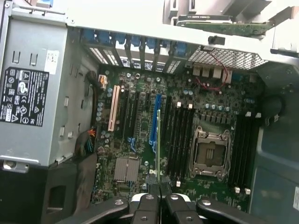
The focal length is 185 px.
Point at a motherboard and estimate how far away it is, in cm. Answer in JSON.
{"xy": [140, 140], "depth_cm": 35.9}
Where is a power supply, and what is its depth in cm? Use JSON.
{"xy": [28, 93], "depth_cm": 21.0}
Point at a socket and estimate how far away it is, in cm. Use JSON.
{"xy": [210, 151], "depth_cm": 35.9}
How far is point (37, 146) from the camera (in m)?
0.211
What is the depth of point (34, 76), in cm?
21.0
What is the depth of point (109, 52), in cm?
27.2
